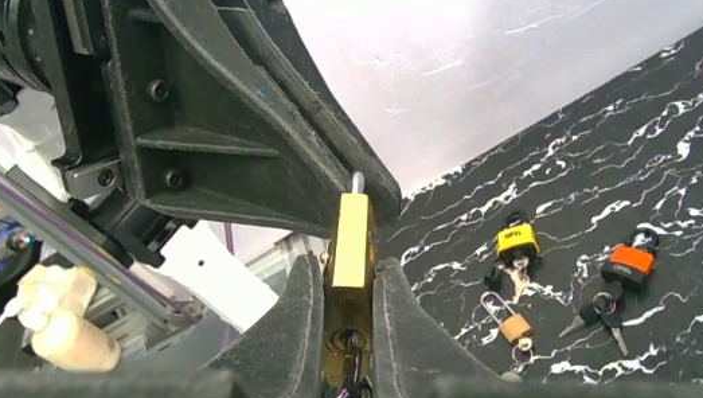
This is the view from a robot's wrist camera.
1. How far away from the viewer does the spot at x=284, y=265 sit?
924 millimetres
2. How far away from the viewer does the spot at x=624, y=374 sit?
596 millimetres
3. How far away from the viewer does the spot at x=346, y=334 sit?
122 millimetres
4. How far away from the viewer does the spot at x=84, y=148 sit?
185 millimetres
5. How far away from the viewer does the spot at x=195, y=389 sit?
34 millimetres
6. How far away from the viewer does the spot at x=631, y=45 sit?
866 millimetres
